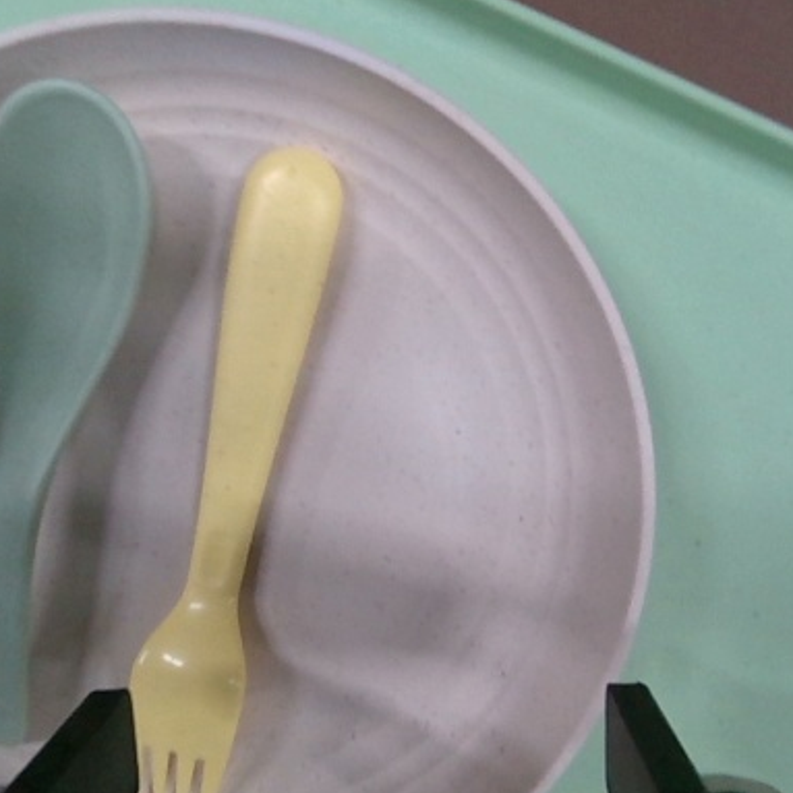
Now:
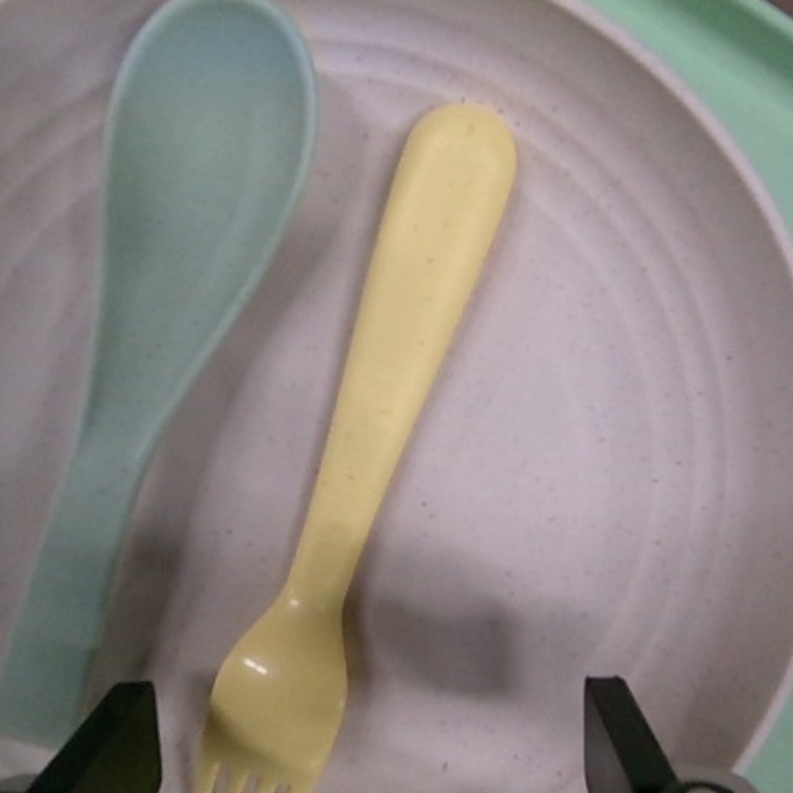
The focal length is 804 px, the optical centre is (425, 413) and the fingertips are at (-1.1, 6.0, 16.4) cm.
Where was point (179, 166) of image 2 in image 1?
[42, 237]
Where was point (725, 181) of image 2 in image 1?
[518, 192]
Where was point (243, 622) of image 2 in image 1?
[153, 621]
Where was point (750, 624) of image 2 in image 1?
[600, 587]
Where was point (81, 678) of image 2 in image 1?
[14, 682]
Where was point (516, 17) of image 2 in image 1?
[315, 67]
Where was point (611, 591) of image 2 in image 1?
[484, 566]
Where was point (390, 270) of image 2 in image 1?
[240, 303]
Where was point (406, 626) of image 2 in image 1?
[301, 613]
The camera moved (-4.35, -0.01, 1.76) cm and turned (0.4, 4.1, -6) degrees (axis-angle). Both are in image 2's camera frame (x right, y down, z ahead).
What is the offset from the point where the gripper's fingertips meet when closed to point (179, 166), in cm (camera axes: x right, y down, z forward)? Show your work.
Same point in image 1: (42, 237)
Lens distortion: small
Without the rotation = (42, 237) rotated by (-0.4, -4.1, 6) degrees = (-9, 193)
Disparity in x = -9 − 179 = -188 px
Pixels from centre = -9 − 425 = -434 px
Depth = (focal length × move right − pixels from centre × move ahead) / disparity = (804 × (-4.35) − (-434) × 1.76) / (-188) = (-3497.4 − (-763.84)) / (-188) = -2733.56 / (-188) = 14.5 cm
Right of the camera = (x − centre x) × depth / focal length = (179 − 425) × 14.5 / 804 = -4.4 cm
Down from the camera = (y − centre y) × depth / focal length = (166 − 413) × 14.5 / 804 = -4.5 cm
Offset = (right, down, depth) − fingertips = (-4.4, -4.5, 14.5) − (-1.1, 6.0, 16.4) = (-3.3, -10.5, -1.9) cm
Between the fingers? no
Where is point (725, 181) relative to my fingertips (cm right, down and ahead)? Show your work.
Same point in image 1: (518, 192)
Lens distortion: small
Without the rotation = (518, 192) rotated by (-0.4, -4.1, 6) degrees = (482, 207)
Disparity in x = 482 − 725 = -243 px
Pixels from centre = 482 − 425 = 57 px
Depth = (focal length × move right − pixels from centre × move ahead) / disparity = (804 × (-4.35) − 57 × 1.76) / (-243) = (-3497.4 − 100.32) / (-243) = -3597.72 / (-243) = 14.8 cm
Right of the camera = (x − centre x) × depth / focal length = (725 − 425) × 14.8 / 804 = 5.5 cm
Down from the camera = (y − centre y) × depth / focal length = (181 − 413) × 14.8 / 804 = -4.3 cm
Offset = (right, down, depth) − fingertips = (5.5, -4.3, 14.8) − (-1.1, 6.0, 16.4) = (6.6, -10.3, -1.6) cm
Between the fingers? no
